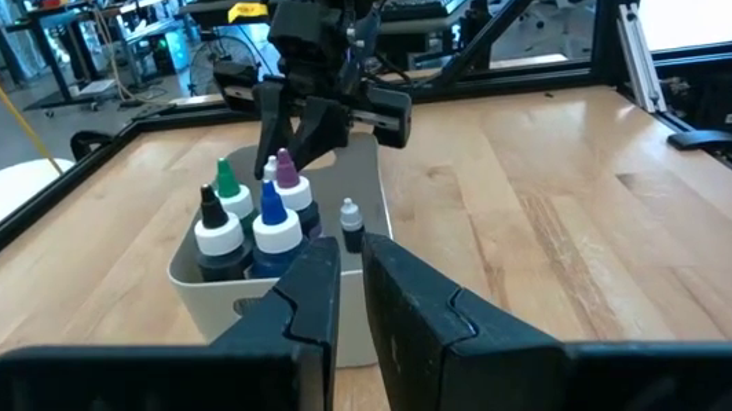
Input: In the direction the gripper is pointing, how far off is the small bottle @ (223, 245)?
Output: Roughly 13.6 centimeters.
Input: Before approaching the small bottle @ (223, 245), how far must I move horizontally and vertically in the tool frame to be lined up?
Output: It's 5.9 centimeters left and 7.7 centimeters down.
